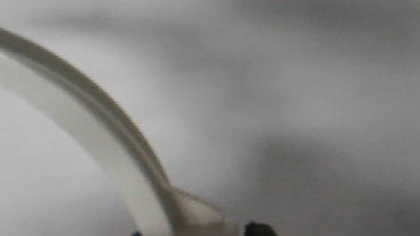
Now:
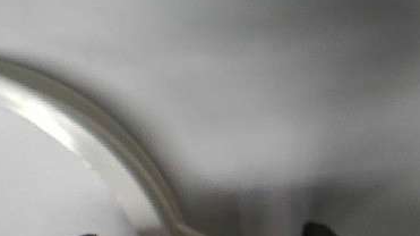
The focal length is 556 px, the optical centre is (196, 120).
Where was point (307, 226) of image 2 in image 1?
on the gripper
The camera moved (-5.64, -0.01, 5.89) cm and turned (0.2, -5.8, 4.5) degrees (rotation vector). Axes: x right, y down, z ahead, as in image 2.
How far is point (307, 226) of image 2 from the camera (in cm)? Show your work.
Match in image 1: it moves with the camera, so can't triangulate
Estimated depth ≈ 11.4 cm
